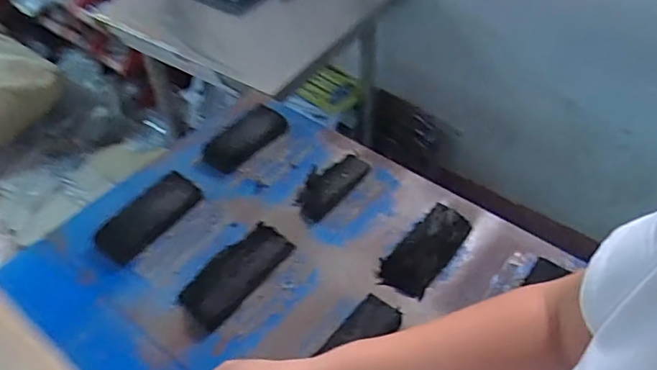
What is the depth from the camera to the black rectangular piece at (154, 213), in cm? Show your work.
Edges: (103, 254), (189, 180)
Actual size across the view ~ 14.8 cm
Size in the image = sqrt((189 - 103)**2 + (254 - 180)**2) = 113 px
Focal length ~ 530 px
Depth = focal length * actual size / size in the image = 530 * 14.8 / 113 = 69.4 cm
